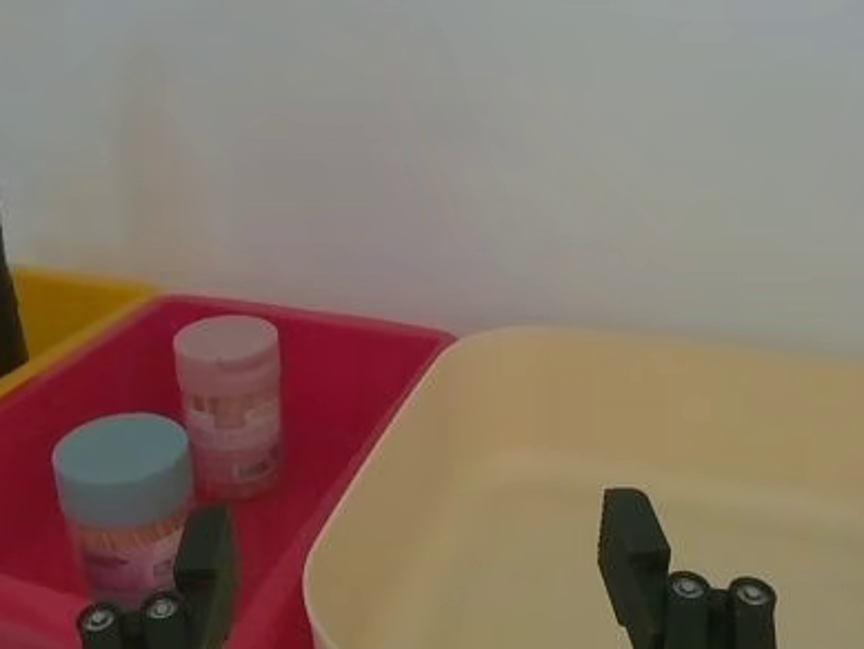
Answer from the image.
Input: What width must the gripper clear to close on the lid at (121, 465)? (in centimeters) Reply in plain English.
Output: I'd say 4.7 centimeters.
